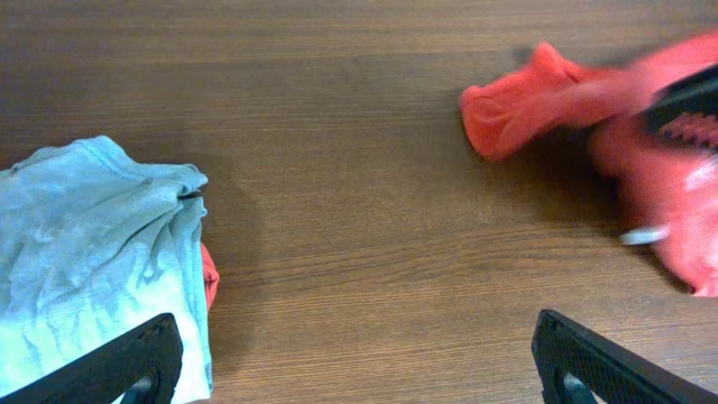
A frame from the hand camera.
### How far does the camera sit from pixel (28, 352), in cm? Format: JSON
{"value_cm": 22.0}

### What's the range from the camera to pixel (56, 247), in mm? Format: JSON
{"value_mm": 242}

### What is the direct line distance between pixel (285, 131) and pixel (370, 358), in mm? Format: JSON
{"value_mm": 243}

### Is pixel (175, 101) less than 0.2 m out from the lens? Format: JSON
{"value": false}

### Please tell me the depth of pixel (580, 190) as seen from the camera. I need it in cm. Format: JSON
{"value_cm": 38.7}

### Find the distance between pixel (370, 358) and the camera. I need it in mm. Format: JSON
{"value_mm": 311}

